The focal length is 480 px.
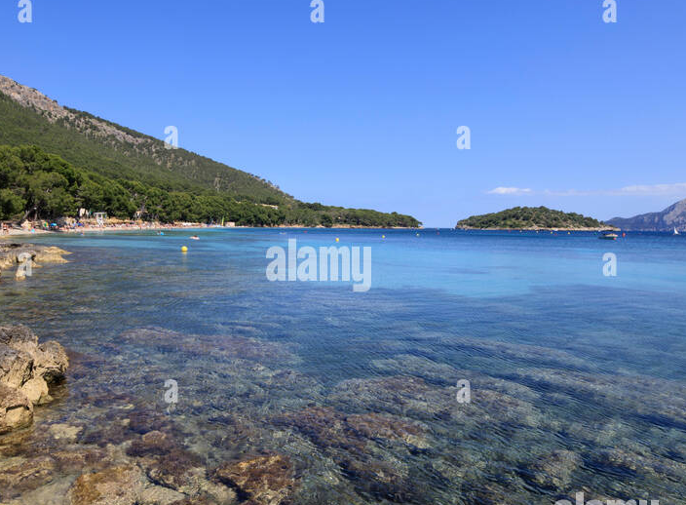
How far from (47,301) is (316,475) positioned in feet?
71.5

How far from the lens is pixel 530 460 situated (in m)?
9.58

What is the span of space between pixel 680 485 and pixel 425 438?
4724 millimetres

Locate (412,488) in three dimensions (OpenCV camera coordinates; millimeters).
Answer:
(1239, 4278, 8280)

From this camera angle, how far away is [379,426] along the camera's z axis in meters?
11.0

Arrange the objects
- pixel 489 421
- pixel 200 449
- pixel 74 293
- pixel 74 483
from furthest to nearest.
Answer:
pixel 74 293 → pixel 489 421 → pixel 200 449 → pixel 74 483

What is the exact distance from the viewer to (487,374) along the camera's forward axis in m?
15.4

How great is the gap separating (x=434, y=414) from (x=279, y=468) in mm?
4633

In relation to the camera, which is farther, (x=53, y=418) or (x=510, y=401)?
(x=510, y=401)

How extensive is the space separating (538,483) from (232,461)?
19.1ft

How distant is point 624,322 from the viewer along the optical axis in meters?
26.0

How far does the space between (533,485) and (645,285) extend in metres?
42.8

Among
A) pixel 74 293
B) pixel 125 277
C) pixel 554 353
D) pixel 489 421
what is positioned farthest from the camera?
pixel 125 277

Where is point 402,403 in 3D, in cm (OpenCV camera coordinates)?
(157, 406, 1251)

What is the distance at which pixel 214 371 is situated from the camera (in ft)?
47.7

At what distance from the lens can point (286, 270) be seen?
51847 millimetres

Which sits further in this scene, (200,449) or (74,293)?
(74,293)

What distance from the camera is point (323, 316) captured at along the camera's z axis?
25.4 metres

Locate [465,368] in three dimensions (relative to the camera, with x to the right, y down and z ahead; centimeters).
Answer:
(410, 401, 1621)

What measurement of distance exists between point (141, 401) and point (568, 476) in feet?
32.2

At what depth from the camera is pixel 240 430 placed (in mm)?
10381

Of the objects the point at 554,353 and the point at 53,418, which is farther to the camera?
the point at 554,353

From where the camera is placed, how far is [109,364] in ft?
47.6
